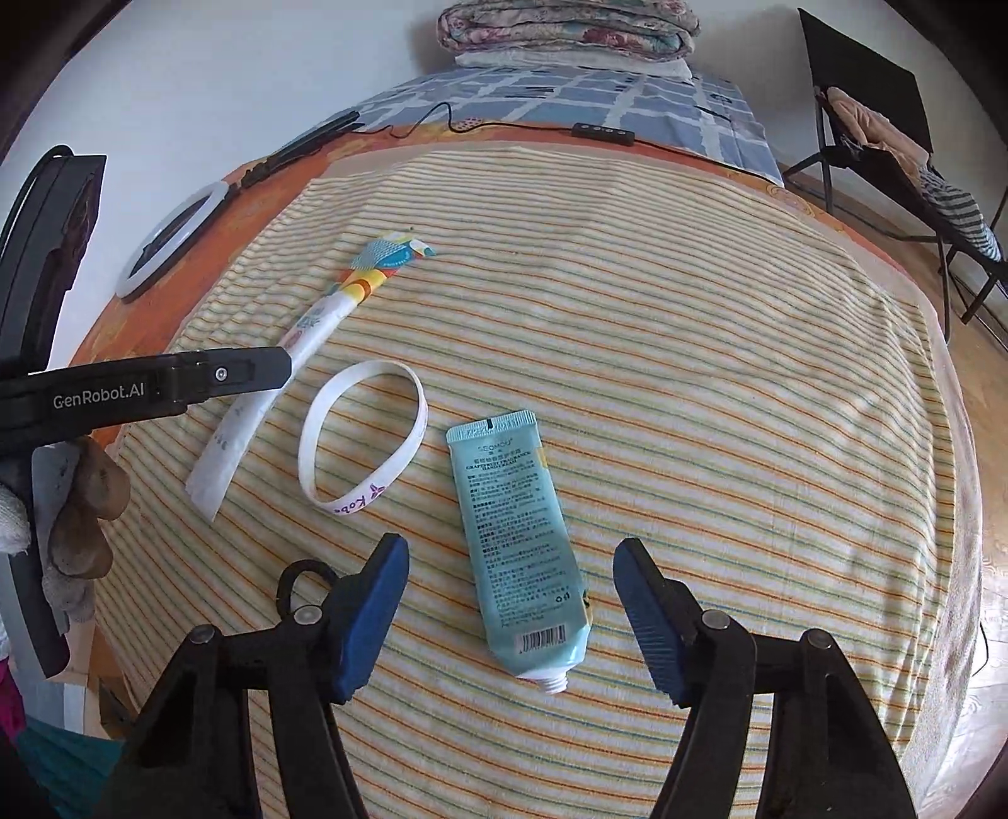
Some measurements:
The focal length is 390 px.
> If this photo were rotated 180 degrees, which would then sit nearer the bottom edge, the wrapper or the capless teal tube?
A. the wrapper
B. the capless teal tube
A.
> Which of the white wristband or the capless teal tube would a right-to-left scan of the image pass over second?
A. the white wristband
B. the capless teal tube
A.
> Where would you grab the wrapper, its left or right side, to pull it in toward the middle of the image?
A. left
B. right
B.
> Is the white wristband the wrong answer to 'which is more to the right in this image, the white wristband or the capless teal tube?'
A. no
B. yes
B.
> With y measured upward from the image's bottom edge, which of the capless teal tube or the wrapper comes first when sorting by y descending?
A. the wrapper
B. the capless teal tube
A.
